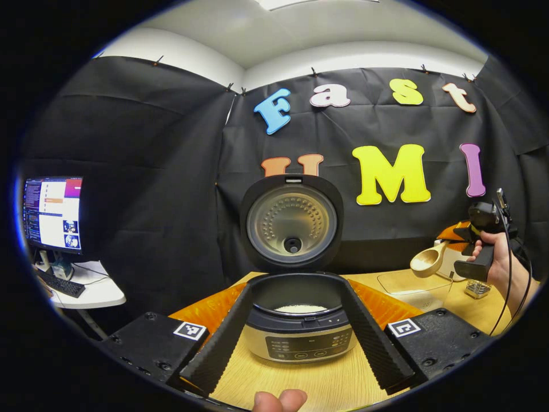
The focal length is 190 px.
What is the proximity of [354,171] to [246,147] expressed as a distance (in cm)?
60.8

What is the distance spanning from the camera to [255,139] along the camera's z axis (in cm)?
98.3

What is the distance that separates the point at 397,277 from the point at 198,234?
3.143ft

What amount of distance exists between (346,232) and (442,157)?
1.980 feet

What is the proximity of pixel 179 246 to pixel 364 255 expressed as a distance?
87.7 cm

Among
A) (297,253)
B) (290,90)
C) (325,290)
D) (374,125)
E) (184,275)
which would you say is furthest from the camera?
(290,90)

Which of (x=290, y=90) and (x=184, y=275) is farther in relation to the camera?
(x=290, y=90)

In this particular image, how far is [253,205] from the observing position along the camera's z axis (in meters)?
0.361

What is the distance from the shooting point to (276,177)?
13.44 inches

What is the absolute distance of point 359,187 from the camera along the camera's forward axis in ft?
2.331

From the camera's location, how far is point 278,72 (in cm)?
102.9

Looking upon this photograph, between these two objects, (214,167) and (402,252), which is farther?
(214,167)

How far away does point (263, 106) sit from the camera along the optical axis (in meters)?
0.977

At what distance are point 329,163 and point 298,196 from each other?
50.9cm

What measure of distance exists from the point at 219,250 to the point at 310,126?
891 millimetres

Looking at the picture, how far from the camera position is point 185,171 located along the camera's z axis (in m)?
0.876

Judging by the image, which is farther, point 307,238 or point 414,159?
point 414,159

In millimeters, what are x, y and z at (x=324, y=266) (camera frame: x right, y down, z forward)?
(116, 164, 399)

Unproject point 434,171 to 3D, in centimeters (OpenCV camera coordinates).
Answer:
(67.3, -17.3, 53.9)

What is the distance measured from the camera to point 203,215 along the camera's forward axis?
920mm

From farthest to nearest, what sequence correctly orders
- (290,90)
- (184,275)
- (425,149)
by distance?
(290,90) → (184,275) → (425,149)

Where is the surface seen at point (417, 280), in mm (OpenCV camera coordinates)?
(518, 319, 461)

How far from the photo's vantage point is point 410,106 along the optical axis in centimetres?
57.6
